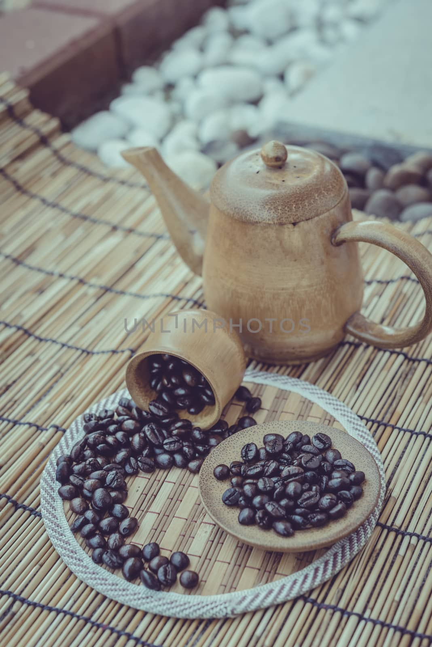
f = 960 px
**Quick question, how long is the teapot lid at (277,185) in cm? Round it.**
8 cm

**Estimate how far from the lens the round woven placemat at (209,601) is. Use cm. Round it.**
52 cm

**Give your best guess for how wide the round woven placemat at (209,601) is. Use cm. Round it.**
18 cm

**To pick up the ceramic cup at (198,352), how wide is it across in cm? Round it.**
7 cm

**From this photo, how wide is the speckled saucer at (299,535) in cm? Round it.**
10 cm

